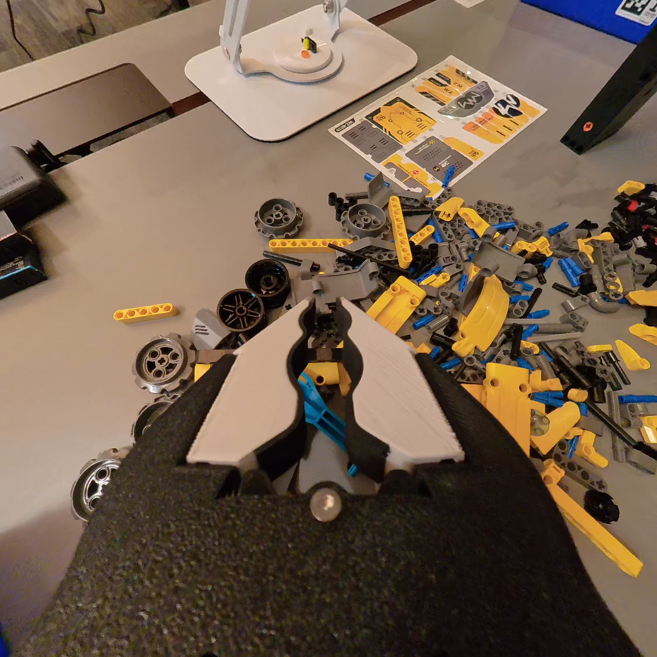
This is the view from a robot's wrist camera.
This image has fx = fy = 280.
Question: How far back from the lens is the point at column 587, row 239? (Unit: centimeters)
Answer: 23

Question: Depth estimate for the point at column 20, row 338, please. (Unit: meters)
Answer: 0.19

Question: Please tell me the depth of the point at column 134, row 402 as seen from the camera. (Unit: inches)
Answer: 7

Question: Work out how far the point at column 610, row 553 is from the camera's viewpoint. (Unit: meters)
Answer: 0.15

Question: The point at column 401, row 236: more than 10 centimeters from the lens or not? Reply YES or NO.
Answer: YES

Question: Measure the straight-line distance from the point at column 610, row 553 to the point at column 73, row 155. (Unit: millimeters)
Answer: 505

